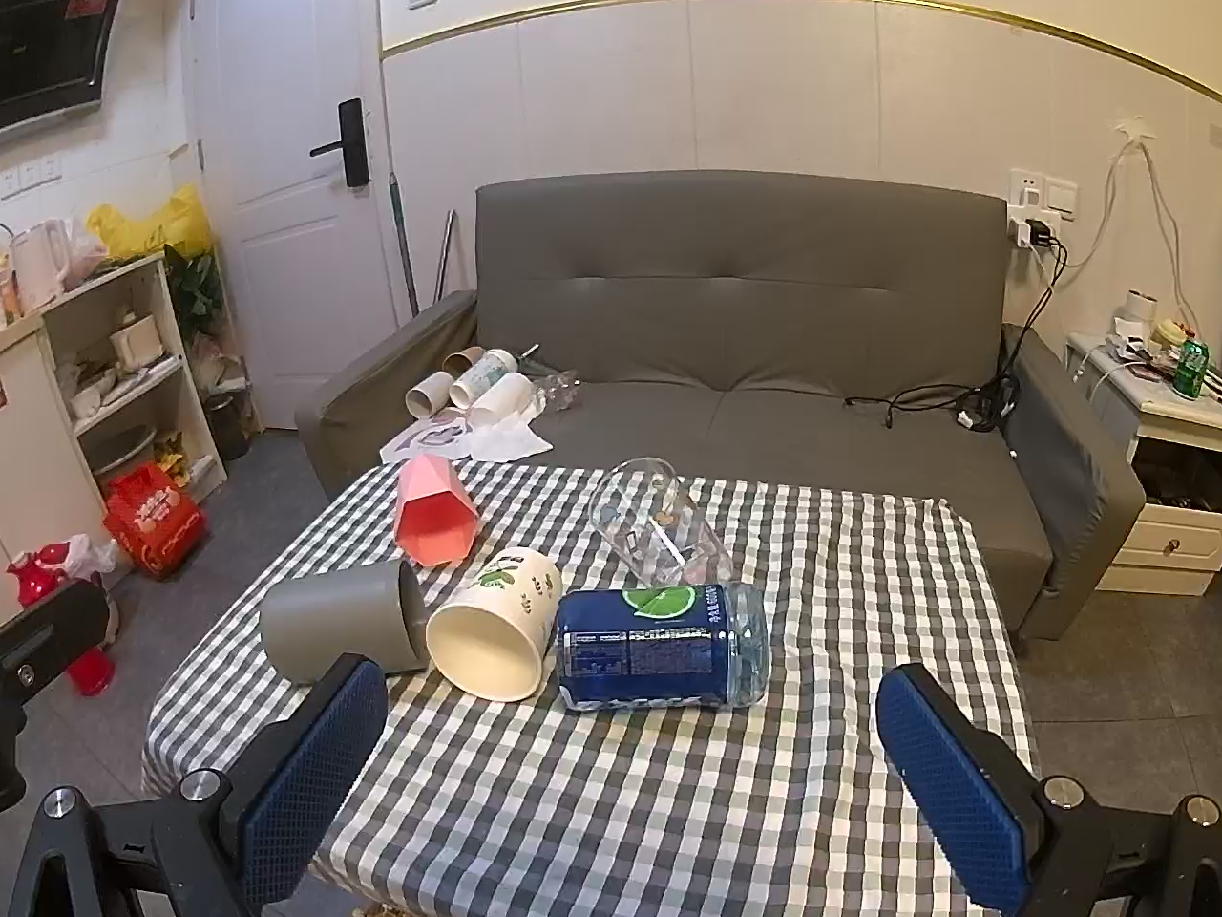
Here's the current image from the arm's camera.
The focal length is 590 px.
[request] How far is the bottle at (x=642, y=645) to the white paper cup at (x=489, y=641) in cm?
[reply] Straight-line distance, the bottle at (x=642, y=645) to the white paper cup at (x=489, y=641): 9.8 cm.
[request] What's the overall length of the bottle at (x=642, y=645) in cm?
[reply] Tip to tip, the bottle at (x=642, y=645) measures about 11.1 cm.
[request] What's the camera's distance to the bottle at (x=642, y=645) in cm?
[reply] From where the picture was taken, the bottle at (x=642, y=645) is about 29.4 cm away.
